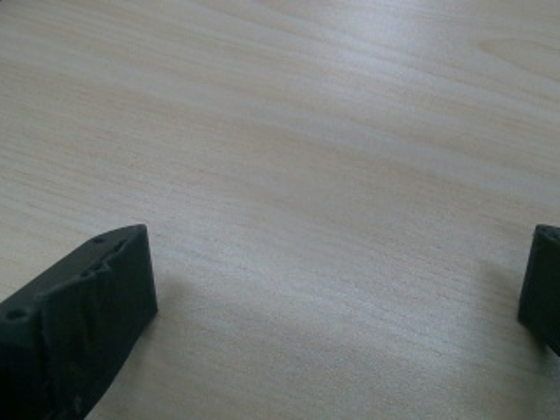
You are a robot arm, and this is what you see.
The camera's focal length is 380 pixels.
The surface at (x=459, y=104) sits 0.13 meters from the camera.
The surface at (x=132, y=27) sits 0.15 meters from the camera.
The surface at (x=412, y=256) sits 0.11 meters from the camera.
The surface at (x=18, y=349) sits 0.05 meters from the camera.
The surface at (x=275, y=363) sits 0.10 meters from the camera.
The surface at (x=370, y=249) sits 0.11 meters from the camera.
